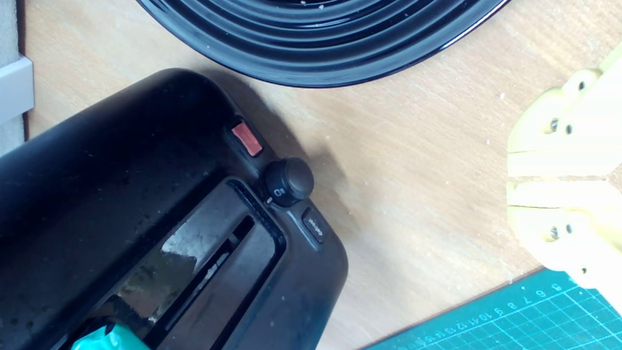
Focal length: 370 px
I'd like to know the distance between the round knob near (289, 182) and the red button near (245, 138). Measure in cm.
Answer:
About 5 cm apart.
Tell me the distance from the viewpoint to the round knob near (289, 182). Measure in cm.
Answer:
Maybe 27 cm.
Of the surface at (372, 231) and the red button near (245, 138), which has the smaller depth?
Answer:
The red button near (245, 138) is closer to the camera.
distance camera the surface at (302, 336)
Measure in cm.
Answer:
Approximately 26 cm.
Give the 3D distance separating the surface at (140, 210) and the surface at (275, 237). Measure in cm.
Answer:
Straight line: 10 cm.
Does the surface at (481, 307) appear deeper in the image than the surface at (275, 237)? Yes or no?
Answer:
Yes
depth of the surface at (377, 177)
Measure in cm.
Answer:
It's 32 cm away.
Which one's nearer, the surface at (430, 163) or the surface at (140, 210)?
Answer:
I'd say the surface at (140, 210).
